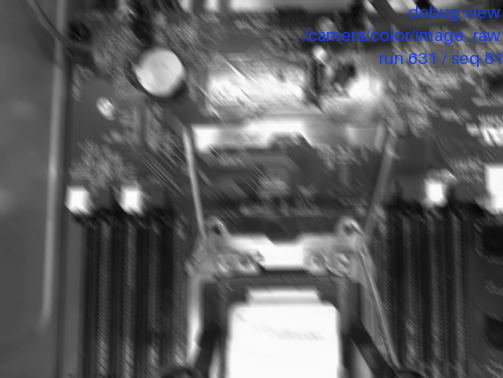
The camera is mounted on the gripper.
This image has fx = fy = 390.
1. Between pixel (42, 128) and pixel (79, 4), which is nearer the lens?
Pixel (42, 128).
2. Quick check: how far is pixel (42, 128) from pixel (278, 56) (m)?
0.100 meters.
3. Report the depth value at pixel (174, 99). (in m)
0.168 meters.
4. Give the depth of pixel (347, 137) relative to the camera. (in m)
0.161 meters.
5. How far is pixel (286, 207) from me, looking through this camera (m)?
0.163 meters.
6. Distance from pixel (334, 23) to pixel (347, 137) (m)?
0.051 meters.
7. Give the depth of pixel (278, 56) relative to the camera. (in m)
0.168 meters.
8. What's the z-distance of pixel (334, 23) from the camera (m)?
0.168 meters.
